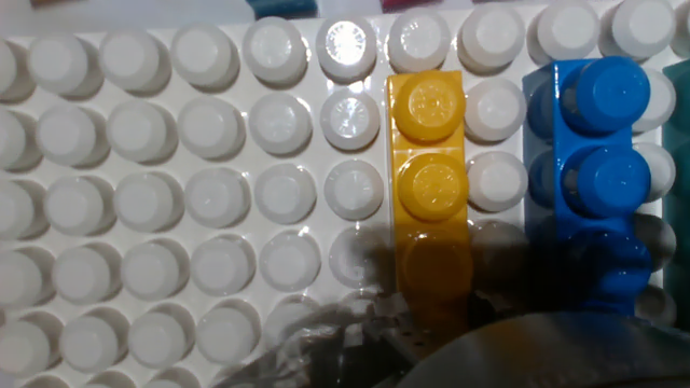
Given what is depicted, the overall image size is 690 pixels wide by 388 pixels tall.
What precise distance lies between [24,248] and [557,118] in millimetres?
242

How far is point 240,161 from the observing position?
0.23 m

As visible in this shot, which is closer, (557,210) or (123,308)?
(557,210)

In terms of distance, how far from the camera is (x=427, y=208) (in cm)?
18.7

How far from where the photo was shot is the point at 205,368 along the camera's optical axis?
232mm

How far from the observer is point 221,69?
21.4cm

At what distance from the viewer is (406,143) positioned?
0.20 meters

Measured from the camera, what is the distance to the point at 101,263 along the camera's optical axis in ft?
0.73

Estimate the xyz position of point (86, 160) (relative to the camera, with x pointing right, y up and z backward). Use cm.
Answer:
(-12.0, 1.7, -22.2)

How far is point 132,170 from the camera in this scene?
22.9cm

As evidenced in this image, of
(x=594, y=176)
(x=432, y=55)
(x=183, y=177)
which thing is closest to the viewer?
(x=594, y=176)

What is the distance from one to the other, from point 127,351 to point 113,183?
8.0cm

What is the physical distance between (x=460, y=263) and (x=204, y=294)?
12.1cm

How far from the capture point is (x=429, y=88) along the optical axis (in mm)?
194

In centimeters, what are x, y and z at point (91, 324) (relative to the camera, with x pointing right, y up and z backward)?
(-11.9, -5.8, -22.4)

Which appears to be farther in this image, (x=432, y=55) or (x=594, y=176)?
(x=432, y=55)

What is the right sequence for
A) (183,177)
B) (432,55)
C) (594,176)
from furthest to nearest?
1. (183,177)
2. (432,55)
3. (594,176)

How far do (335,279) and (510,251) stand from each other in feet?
0.26

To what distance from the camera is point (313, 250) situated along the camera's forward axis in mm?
220

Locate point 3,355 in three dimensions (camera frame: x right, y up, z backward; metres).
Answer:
(-0.159, -0.072, -0.222)

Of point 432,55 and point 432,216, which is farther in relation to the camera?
point 432,55

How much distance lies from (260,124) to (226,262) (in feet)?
0.21

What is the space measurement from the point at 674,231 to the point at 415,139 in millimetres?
124
